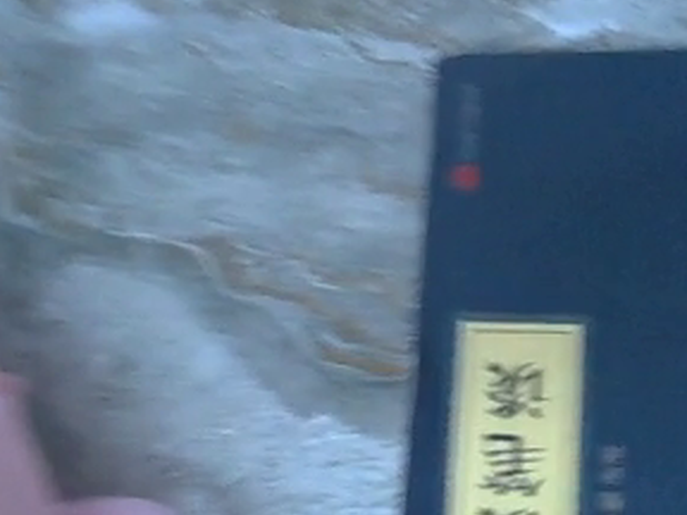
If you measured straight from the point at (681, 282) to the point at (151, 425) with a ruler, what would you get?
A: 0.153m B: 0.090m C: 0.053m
A
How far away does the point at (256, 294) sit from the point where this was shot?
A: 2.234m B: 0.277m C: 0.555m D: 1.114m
B
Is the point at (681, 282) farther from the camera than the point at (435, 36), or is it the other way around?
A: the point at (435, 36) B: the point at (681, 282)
A
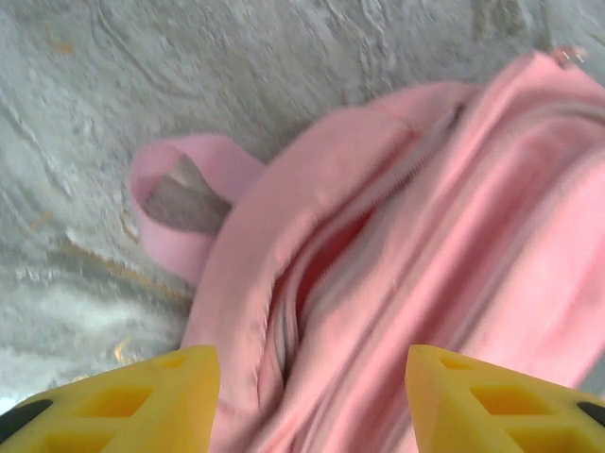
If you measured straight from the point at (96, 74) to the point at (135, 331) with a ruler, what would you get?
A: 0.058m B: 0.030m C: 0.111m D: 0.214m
C
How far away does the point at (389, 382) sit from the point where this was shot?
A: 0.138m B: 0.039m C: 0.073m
A
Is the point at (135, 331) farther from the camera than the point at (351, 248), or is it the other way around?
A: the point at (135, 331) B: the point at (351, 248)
A
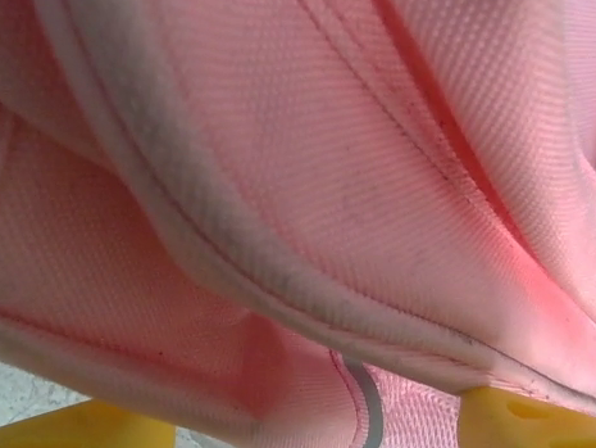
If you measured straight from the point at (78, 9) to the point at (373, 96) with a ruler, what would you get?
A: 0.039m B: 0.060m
A
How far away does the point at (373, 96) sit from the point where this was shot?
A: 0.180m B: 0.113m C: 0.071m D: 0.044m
C
